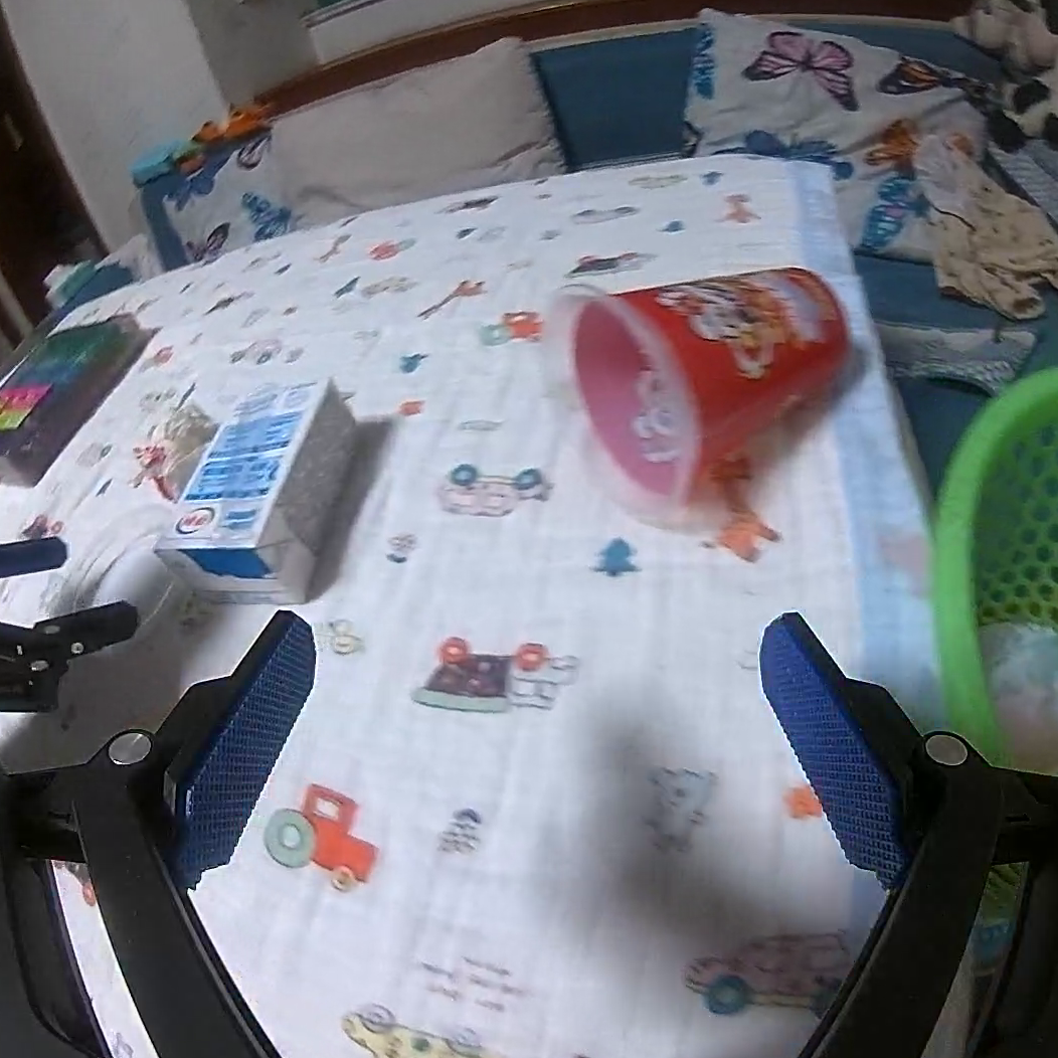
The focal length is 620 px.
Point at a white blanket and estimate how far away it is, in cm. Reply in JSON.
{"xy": [595, 884], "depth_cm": 14.7}
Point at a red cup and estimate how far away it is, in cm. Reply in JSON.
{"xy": [680, 371], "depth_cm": 19.3}
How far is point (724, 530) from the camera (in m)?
0.23
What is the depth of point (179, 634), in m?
0.25
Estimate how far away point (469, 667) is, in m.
0.21
